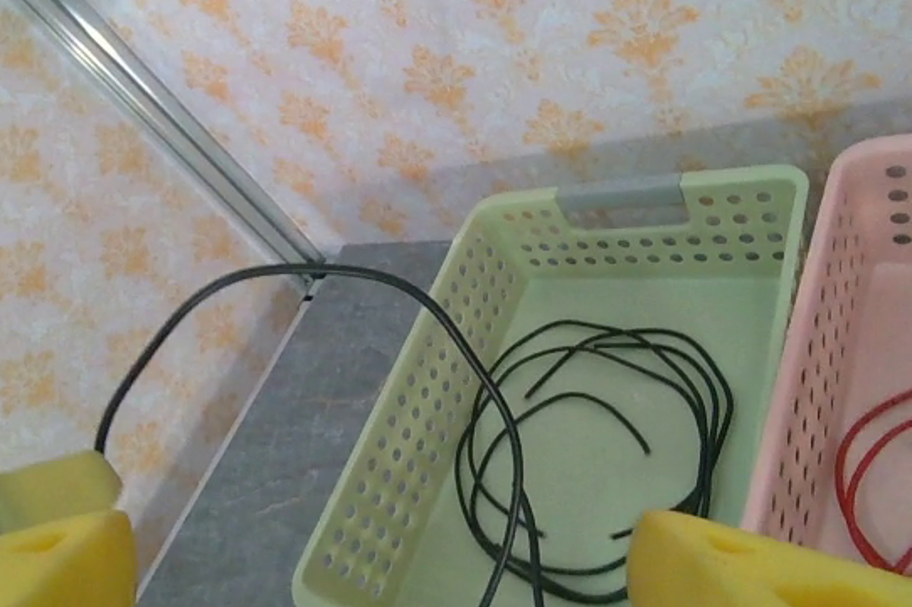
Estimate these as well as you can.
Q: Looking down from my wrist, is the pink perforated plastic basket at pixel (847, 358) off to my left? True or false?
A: false
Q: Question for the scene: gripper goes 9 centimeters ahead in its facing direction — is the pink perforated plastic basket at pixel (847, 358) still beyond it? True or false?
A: true
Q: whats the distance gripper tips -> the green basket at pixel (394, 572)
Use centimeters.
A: 33.8 centimeters away.
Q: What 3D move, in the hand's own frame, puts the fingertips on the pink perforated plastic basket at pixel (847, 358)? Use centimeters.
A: Shift 23.8 centimeters to the right, 10.3 centimeters down and 21.6 centimeters forward.
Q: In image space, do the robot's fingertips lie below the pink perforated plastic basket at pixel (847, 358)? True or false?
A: True.
